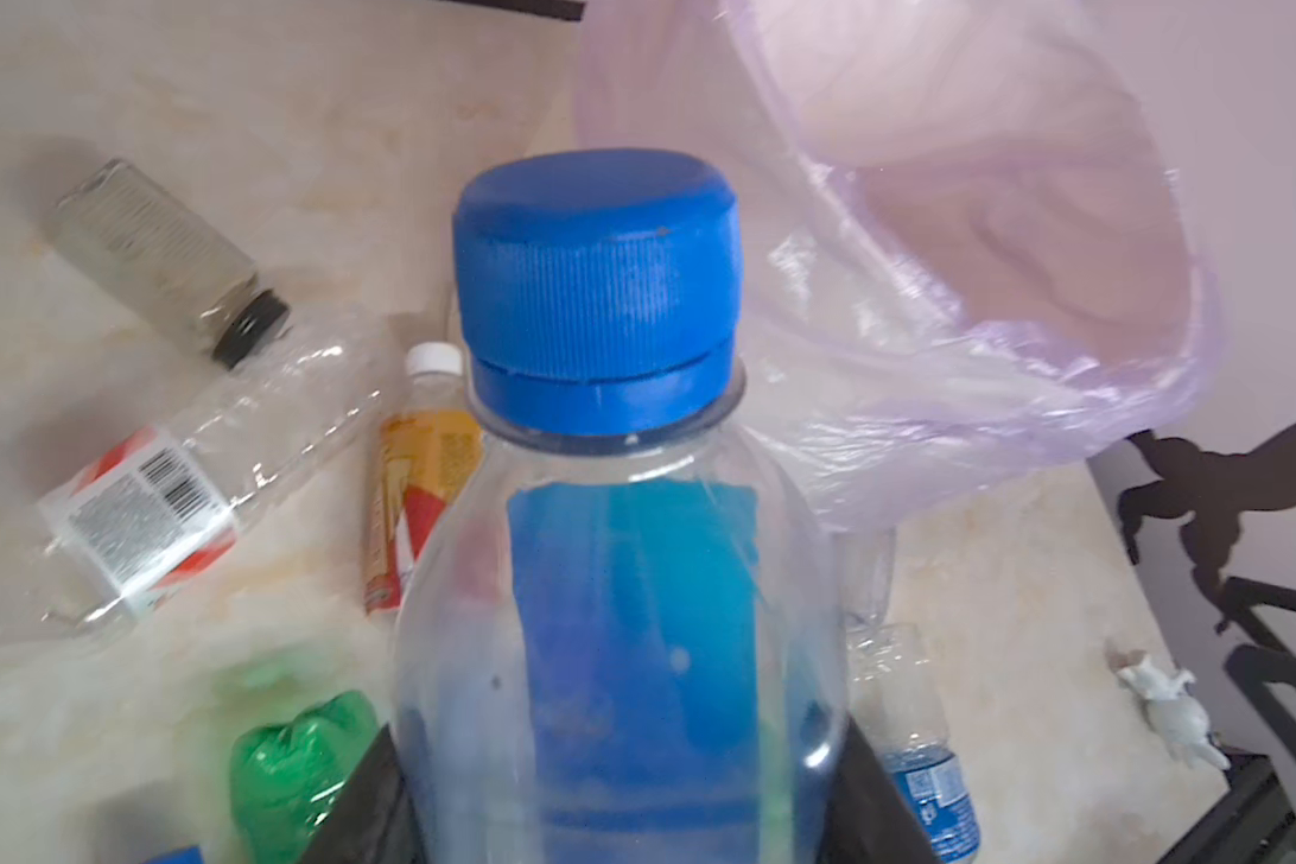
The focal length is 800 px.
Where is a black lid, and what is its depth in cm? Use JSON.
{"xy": [261, 315], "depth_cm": 39.5}
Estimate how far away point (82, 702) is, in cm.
33.2
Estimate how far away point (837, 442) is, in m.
0.268
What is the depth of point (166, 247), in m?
0.382
